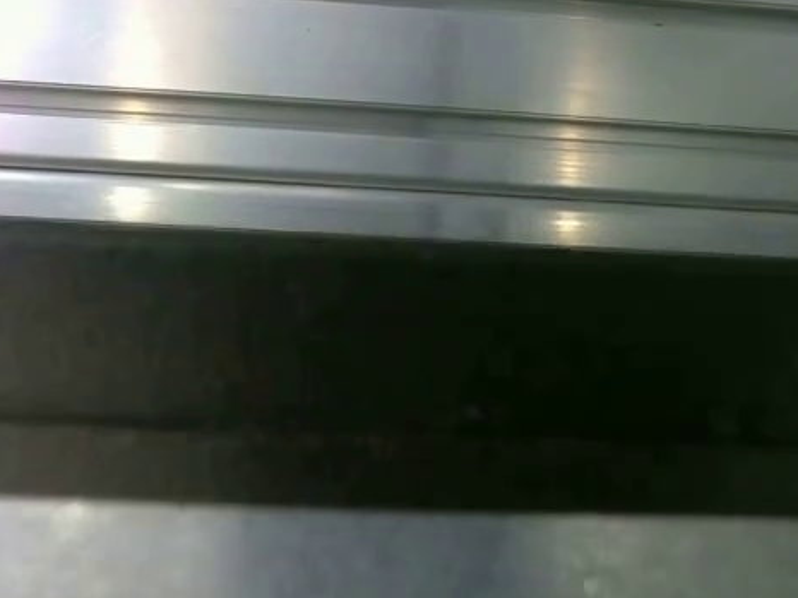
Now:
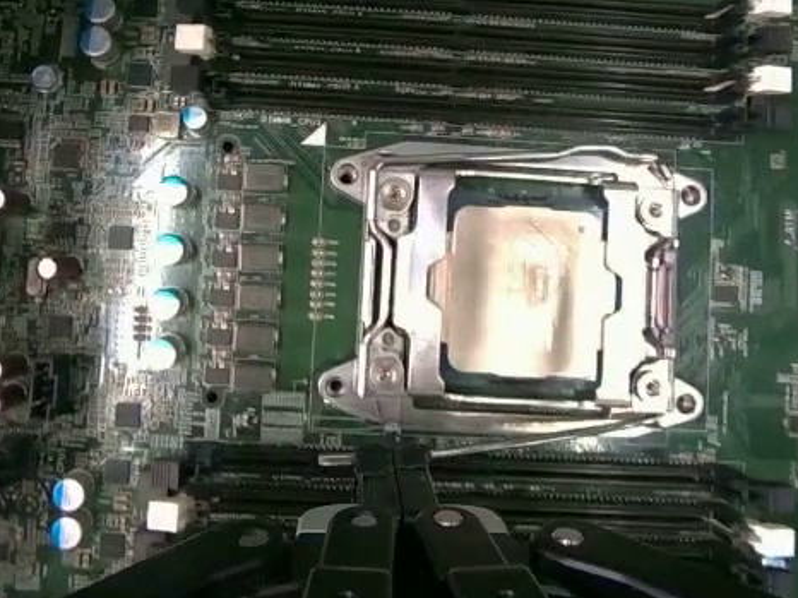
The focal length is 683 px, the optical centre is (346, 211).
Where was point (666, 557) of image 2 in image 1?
on the gripper
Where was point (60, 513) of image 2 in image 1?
out of view
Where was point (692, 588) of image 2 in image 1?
on the gripper
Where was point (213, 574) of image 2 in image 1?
on the gripper
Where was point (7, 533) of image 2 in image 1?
out of view
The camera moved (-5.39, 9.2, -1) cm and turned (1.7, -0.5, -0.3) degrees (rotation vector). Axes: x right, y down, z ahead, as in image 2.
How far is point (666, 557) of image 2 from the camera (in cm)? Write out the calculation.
Match in image 1: it moves with the camera, so can't triangulate
Estimated depth ≈ 9.9 cm
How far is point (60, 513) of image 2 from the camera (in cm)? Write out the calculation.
Match in image 1: out of view, so can't triangulate
Estimated depth ≈ 17.2 cm
